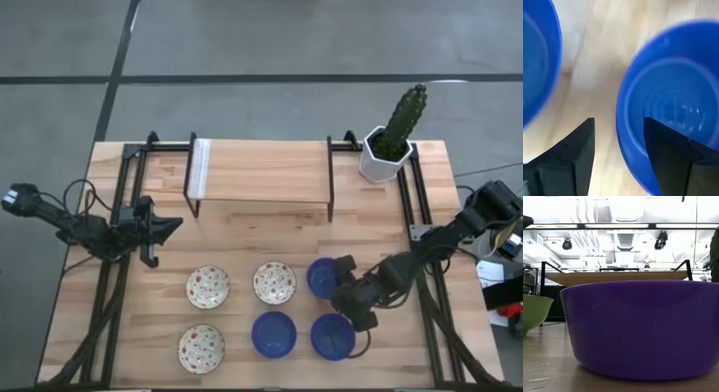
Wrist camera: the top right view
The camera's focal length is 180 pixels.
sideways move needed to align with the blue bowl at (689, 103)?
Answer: 6.0 cm right, more or less.
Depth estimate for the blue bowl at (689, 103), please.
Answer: That's 15.1 cm.
